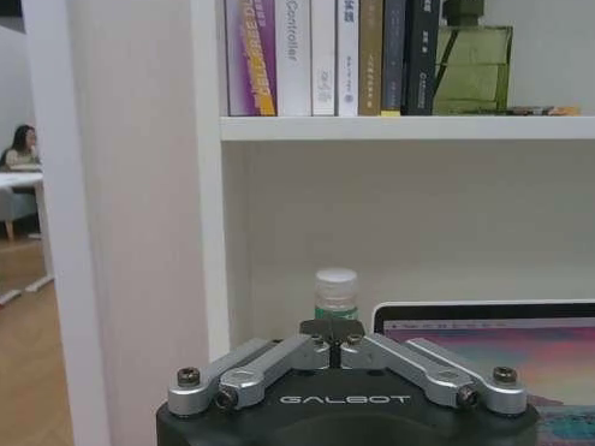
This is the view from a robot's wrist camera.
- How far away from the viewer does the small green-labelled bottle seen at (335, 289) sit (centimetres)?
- 43.2 centimetres
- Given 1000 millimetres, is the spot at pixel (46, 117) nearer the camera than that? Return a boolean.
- true
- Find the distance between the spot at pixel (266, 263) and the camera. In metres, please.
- 0.650 metres
